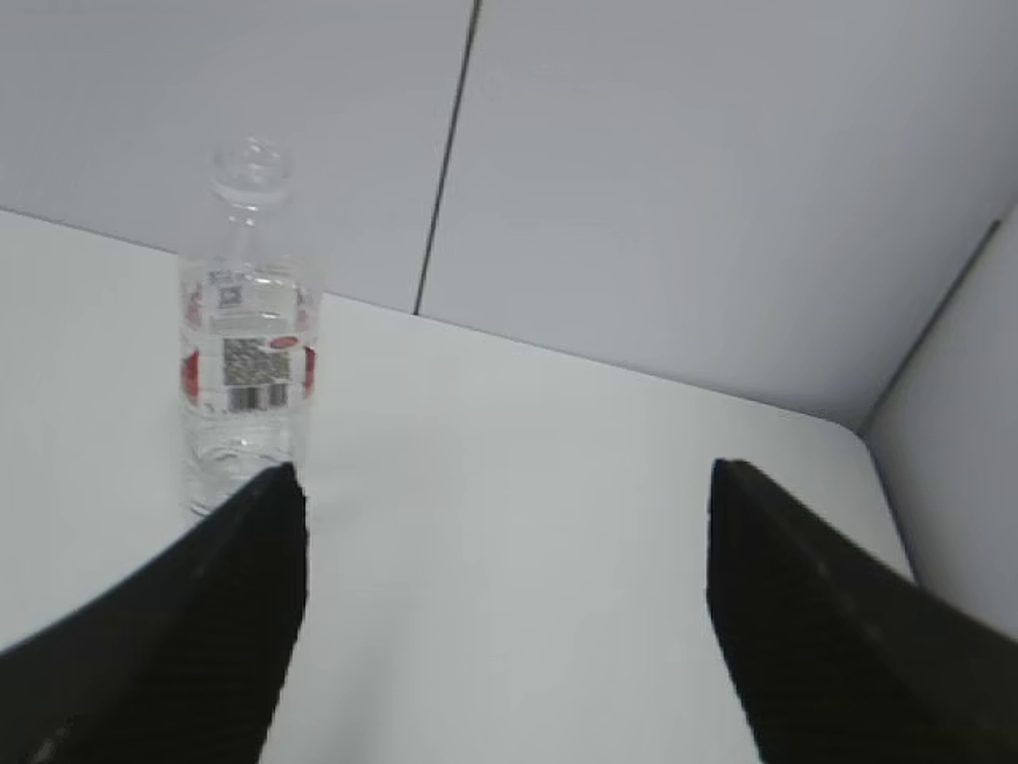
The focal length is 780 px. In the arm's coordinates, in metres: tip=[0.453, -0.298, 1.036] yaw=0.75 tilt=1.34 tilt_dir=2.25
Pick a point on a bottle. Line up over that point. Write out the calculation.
Bottle: pixel (247, 341)
Where the gripper would land: below the image
Offset right in the image ≈ -0.070 m
Offset up in the image ≈ 0.194 m
Image right, in the arm's axes = (cos(yaw), sin(yaw)) = (cos(0.75), sin(0.75)) = (0.732, 0.682)
Image up, in the arm's axes = (-sin(yaw), cos(yaw)) = (-0.682, 0.732)
Move = offset right * image right + offset up * image up = -0.070 * (0.732, 0.682) + 0.194 * (-0.682, 0.732) = (-0.184, 0.094) m
Goal = tip + move = (0.453, -0.298) + (-0.184, 0.094) = (0.269, -0.204) m
Distance to move = sqrt((-0.184)^2 + 0.094^2) = 0.207 m
Already lined up (within 0.02 m)? 0.207 >= 0.02, so no
